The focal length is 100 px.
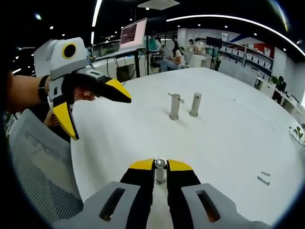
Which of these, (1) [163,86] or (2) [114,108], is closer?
(2) [114,108]

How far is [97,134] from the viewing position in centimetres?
21.6

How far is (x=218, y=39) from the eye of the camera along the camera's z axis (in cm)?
233.8

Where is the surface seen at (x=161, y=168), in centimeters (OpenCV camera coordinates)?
(0.4, 5.8, 10.1)

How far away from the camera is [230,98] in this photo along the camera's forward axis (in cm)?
36.3

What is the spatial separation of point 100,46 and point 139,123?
579.4 cm

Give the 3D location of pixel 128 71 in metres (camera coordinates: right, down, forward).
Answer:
(-0.692, -1.045, 2.142)

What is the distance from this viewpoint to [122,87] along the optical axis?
0.13 m

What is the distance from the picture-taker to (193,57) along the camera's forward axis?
9.461ft

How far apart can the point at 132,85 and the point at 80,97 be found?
0.32 meters

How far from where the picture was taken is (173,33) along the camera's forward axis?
4.68m

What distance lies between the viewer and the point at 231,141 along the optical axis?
190mm

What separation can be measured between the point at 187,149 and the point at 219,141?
0.273 feet

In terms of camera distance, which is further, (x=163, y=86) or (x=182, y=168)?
(x=163, y=86)

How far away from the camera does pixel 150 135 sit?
0.22 metres

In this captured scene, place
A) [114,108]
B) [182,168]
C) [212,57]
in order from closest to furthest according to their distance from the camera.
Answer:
[182,168] < [114,108] < [212,57]

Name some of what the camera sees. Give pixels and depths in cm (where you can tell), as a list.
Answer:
- cotter pin (170, 94)
- metal pin (160, 172): 10.9 cm

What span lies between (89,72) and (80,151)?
0.17m
